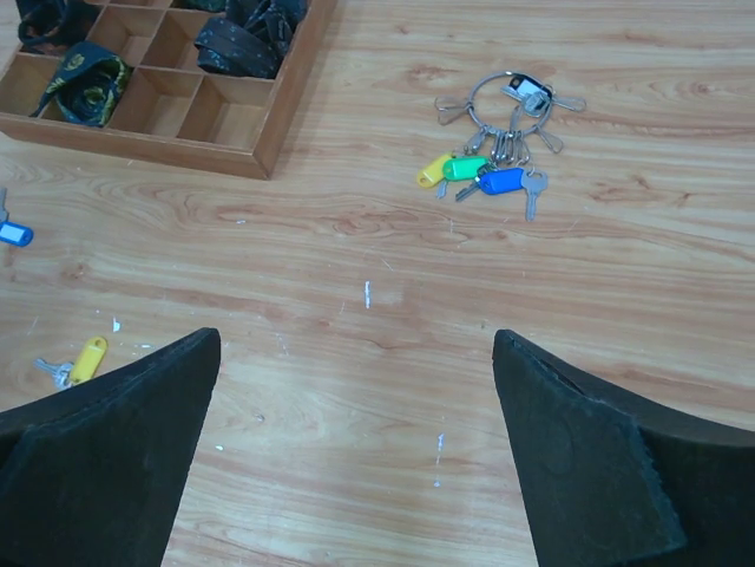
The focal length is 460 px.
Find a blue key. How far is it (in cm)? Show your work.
Position in the image: (499, 182)
Edge pixels: (479, 185), (520, 179)
Apparent span = √((520 − 479)² + (185 − 179)²) = 41 px
Real span ≈ 3.9 cm
Distance = focal length × real span ÷ apparent span = 460 × 3.9 ÷ 41 = 43.8 cm
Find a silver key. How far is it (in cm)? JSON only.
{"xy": [533, 180], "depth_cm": 43.9}
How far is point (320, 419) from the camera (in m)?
0.40
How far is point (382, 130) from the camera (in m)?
0.48
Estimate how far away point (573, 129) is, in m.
0.45
